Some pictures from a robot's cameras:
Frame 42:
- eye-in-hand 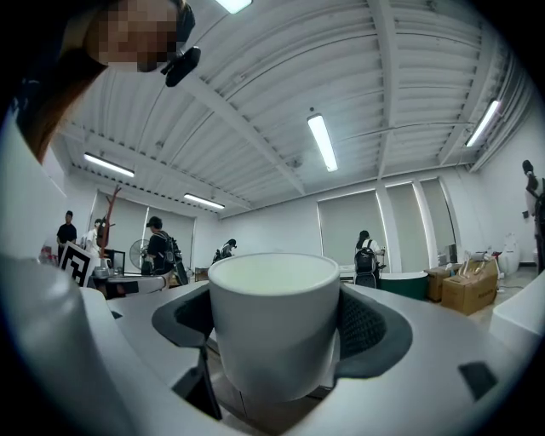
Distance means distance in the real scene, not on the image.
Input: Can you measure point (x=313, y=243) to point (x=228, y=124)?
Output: I'd say 3.32 m.
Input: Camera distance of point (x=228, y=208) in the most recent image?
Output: It's roughly 5.20 m from the lens.
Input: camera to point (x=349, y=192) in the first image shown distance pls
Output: Point (x=349, y=192) in the first image shown sits about 3.27 m away.
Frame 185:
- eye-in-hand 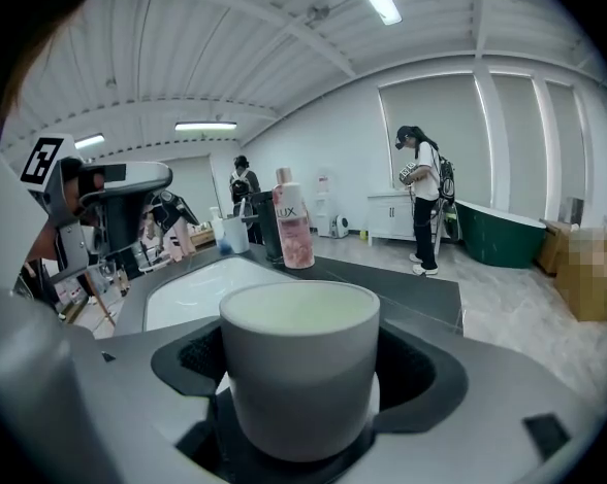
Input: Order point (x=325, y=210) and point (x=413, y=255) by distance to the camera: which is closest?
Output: Point (x=413, y=255) is nearer.
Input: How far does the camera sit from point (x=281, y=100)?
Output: Depth: 2.69 m.
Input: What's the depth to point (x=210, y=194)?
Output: 4.35 m, roughly.
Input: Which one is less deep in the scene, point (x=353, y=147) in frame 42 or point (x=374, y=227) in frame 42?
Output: The nearer one is point (x=353, y=147) in frame 42.
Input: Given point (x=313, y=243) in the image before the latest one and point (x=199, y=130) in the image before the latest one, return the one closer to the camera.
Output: It's point (x=199, y=130) in the image before the latest one.
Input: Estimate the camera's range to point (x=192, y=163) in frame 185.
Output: Around 3.78 m.
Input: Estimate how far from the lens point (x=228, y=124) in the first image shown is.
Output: Point (x=228, y=124) in the first image shown sits about 1.68 m away.
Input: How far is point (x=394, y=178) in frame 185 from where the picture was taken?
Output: I'd say 2.39 m.
